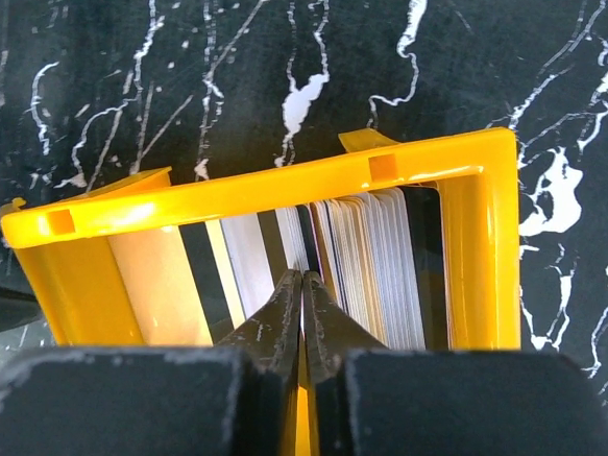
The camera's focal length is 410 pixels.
distance camera point x=373, y=19
(Unit: inches) Round it.

7 inches

distance camera point x=144, y=306
(Unit: inches) Round it.

8 inches

distance camera point x=9, y=124
(Unit: inches) Round it.

7 inches

distance camera point x=591, y=71
(Unit: inches) Round it.

7 inches

